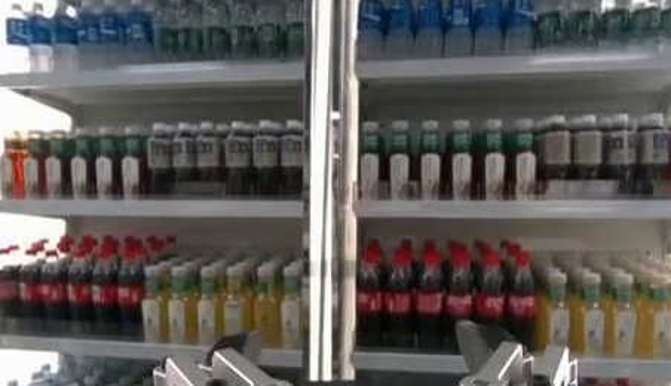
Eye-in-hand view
**If you measured straight from the spot at (x=71, y=39) to the spot at (x=287, y=333) with a ruler, what would you get, in centimeters?**
About 99 centimeters, straight-line.

**If you measured straight from the spot at (x=57, y=324) to the spot at (x=25, y=175) with a ruler, what would you get, in centimeters?**
About 41 centimeters, straight-line.

**If you measured straight from the spot at (x=554, y=204) to the spot at (x=177, y=28) with a ruler, what would you get, in centimeters?**
About 104 centimeters, straight-line.

**Estimate how far from the lens the spot at (x=177, y=28) is. (in centimeters)**
Approximately 133 centimeters.

**distance camera the spot at (x=57, y=324)
(in centimeters)**
Close to 129 centimeters.

**How far back from the lens is the spot at (x=25, y=175), in centimeters?**
135 centimeters or so.

**What's the distance to the spot at (x=554, y=204) from the camera position, in centimeters?**
Its depth is about 109 centimeters.

**Which sits further from the lens, the spot at (x=287, y=333) or the spot at (x=71, y=39)?**
The spot at (x=71, y=39) sits farther back.

